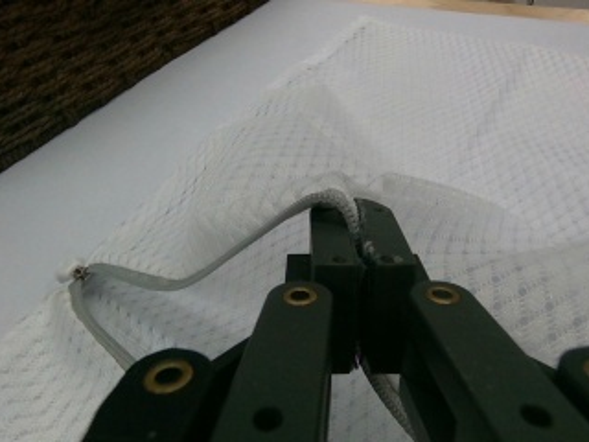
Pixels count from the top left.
I'd like the distance from the camera to the spot at [190, 297]. No need to be exact.
=> Approx. 168 mm.
the spot at [466, 115] or the spot at [280, 183] nearer to camera
=> The spot at [280, 183].
Could you work out the distance between the spot at [278, 317] and the spot at [280, 183]? No need to be exact.
=> Approx. 129 mm.
Can you tell how much farther the camera is from the spot at [437, 179] than from the spot at [278, 317]? No need to be exact.
=> Approx. 126 mm.
What is the distance between the camera and the spot at [435, 78]? No need to be exact.
=> Approx. 260 mm.
Estimate the true distance between the spot at [190, 297] and the spot at [437, 179]. No need to be exact.
=> Approx. 127 mm.
